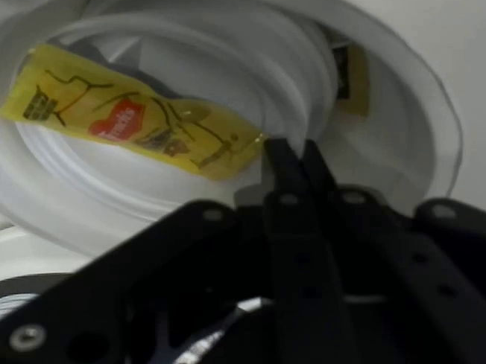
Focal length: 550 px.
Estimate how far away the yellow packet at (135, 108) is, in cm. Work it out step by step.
Physical size ≈ 2.3 cm
Opposite edges: (124, 148), (144, 82)
Size in pixels = √((144 - 124)² + (148 - 82)²) = 69 px
Distance = focal length · physical size / size in pixels = 550 · 2.3 / 69 = 18.3 cm
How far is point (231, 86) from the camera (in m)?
0.175
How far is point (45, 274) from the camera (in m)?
0.301
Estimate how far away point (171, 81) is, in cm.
17.5
